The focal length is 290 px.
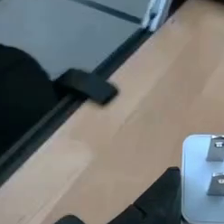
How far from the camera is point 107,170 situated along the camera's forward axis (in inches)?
9.12

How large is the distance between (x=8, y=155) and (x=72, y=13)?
1.61 m

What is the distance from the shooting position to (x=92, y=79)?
0.29 metres

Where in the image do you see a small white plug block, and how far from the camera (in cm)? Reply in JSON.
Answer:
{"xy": [216, 190], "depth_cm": 8.7}

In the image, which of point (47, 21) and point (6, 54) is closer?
point (6, 54)

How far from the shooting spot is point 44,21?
1.70 m

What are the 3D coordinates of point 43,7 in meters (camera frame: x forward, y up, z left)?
(1.796, 0.579, 0.360)

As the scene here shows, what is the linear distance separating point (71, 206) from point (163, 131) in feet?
0.31

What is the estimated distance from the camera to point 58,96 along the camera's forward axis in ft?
0.96

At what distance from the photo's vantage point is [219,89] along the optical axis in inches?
11.08

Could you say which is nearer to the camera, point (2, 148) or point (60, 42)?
point (2, 148)

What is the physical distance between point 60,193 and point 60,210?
0.045 feet

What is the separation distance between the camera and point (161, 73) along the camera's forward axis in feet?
1.00

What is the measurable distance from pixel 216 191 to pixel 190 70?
0.23 m

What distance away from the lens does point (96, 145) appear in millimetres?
249

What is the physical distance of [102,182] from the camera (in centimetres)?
22.5

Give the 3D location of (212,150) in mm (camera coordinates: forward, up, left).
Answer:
(94, -13, -34)

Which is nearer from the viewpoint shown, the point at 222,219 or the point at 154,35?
the point at 222,219
